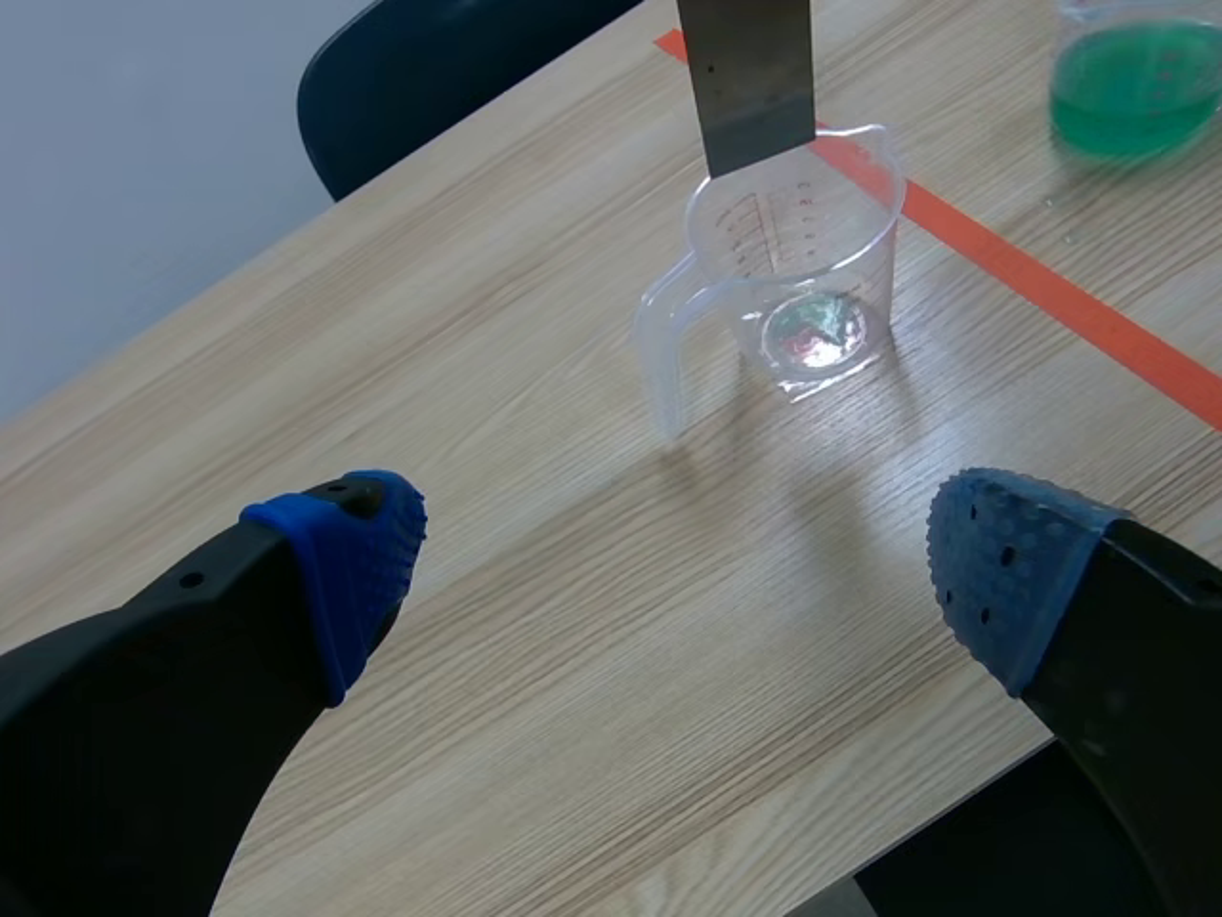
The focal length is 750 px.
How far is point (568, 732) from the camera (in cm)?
32.4
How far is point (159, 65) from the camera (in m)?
0.775
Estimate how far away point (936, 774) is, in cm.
26.9
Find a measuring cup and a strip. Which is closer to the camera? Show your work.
Measuring cup: pixel (791, 234), depth: about 37.4 cm
Strip: pixel (1194, 386), depth: about 30.6 cm
Depths: 30.6 < 37.4
Answer: strip
